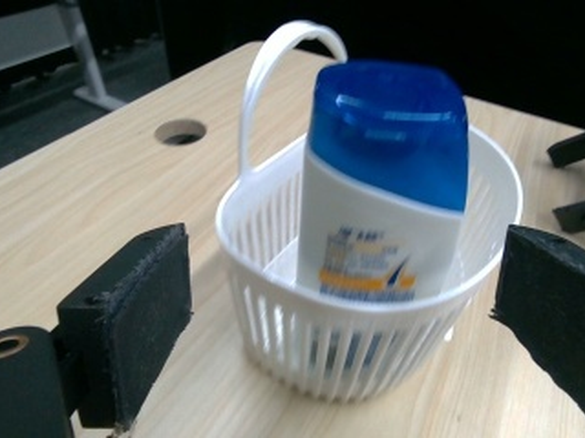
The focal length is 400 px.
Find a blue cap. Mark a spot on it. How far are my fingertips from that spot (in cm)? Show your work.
Where the fingertips would meet: pixel (342, 245), depth ≈ 11.4 cm
Blue cap: pixel (388, 130), depth ≈ 10.5 cm
Ahead = object depth - fingertip depth = 10.5 - 11.4 = -0.9 cm
Right of the fingertips ≈ 1.1 cm
Down from the fingertips ≈ -3.1 cm
Straight-line distance = sqrt(ahead^2 + right^2 + down^2) = sqrt((-0.9)^2 + 1.1^2 + (-3.1)^2) = 3.4 cm
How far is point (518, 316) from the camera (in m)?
0.09
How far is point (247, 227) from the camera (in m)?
0.19
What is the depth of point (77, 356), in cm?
6.4
